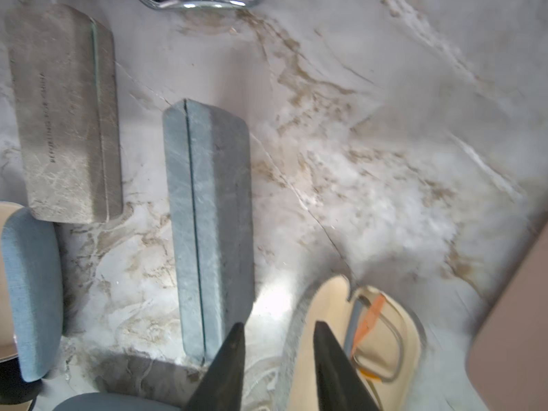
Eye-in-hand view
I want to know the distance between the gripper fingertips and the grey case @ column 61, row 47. 25.5 cm
